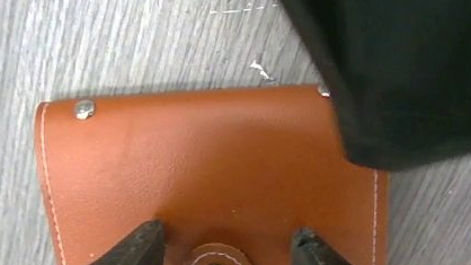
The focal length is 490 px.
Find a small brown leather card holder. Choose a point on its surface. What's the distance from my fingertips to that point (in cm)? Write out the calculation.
Where the fingertips would meet: at (224, 236), depth ≈ 14.9 cm
Small brown leather card holder: at (221, 162), depth ≈ 14.4 cm
Ahead = object depth − fingertip depth = 14.4 − 14.9 = -0.5 cm
Right of the fingertips ≈ -0.1 cm
Down from the fingertips ≈ -2.2 cm
Total distance = √(ahead² + right² + down²) = √((-0.5)² + (-0.1)² + (-2.2)²) = 2.3 cm
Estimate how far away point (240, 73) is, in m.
0.149
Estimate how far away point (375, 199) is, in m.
0.145
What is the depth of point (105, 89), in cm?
15.5
